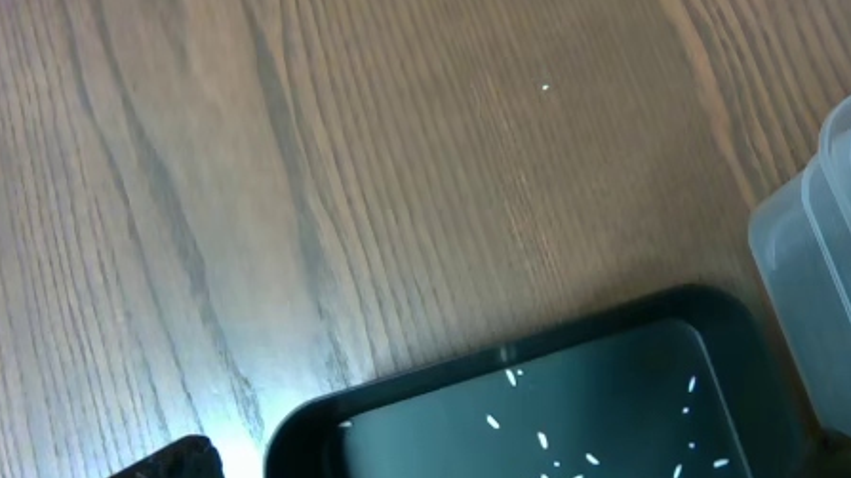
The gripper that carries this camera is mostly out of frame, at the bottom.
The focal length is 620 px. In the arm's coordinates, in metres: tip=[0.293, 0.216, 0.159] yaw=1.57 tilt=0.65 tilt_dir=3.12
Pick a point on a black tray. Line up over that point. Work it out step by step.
Black tray: pixel (303, 435)
Where the gripper would land: (492, 408)
Gap right in the picture ≈ -0.076 m
Gap up in the picture ≈ -0.011 m
Picture right, in the arm's axes = (cos(yaw), sin(yaw)) = (cos(1.57), sin(1.57)) = (0.001, 1.000)
Picture up, in the arm's axes = (-sin(yaw), cos(yaw)) = (-1.000, 0.001)
Move = gap right * picture right + gap up * picture up = -0.076 * (0.001, 1.000) + (-0.011) * (-1.000, 0.001) = (0.011, -0.076) m
Target = tip + move = (0.293, 0.216) + (0.011, -0.076) = (0.304, 0.140) m
Length of the move = sqrt(0.011^2 + (-0.076)^2) = 0.077 m
Lined up before the move (within 0.02 m)? 0.077 >= 0.02, so no
